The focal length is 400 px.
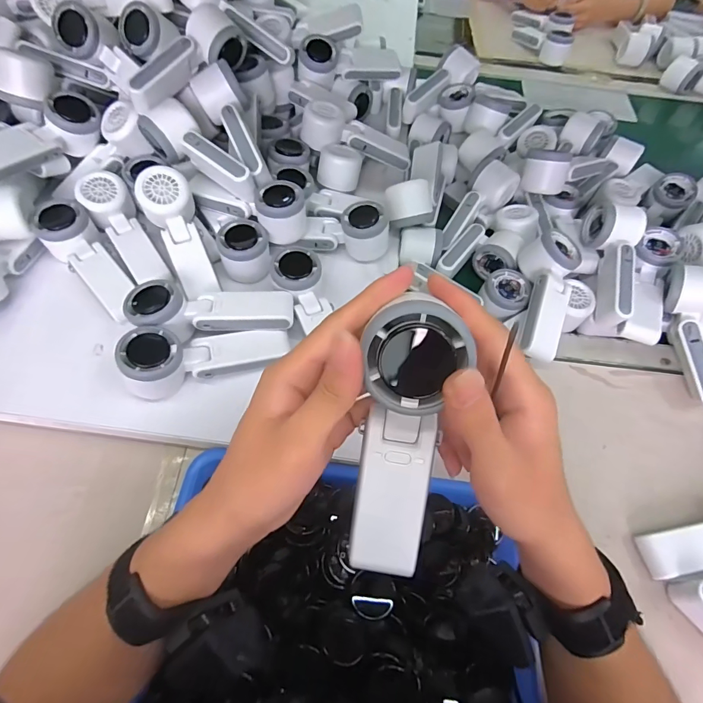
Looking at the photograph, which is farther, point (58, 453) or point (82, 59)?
point (82, 59)

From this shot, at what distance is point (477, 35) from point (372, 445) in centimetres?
114.1

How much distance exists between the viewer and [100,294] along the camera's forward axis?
1.474 ft

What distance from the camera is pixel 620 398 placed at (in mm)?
485

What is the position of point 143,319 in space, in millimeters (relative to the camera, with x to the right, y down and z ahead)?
(-210, -33, 404)

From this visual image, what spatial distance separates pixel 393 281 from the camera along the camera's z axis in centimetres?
21.4

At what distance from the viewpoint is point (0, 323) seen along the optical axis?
452 mm

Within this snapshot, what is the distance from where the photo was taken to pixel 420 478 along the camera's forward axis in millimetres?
229

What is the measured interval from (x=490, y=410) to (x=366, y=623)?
0.24 meters

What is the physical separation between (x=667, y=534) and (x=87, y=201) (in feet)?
2.38

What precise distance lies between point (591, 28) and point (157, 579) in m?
1.45

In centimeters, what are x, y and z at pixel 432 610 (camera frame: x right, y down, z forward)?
(6.9, 21.9, 34.0)

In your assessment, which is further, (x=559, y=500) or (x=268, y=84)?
(x=268, y=84)

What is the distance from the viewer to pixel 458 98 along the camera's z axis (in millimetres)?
650

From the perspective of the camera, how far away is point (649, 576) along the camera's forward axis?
0.39 metres

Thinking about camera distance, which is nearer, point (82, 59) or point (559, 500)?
point (559, 500)

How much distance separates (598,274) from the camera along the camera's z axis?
522mm

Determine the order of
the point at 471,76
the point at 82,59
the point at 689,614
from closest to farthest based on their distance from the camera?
the point at 689,614
the point at 82,59
the point at 471,76

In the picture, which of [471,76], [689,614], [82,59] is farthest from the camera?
[471,76]

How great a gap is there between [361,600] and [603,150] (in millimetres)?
745

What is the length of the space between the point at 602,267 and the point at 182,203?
1.724ft

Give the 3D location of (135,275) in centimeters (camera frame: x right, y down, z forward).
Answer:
(-25.1, -8.8, 46.3)

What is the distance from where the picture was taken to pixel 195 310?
427mm
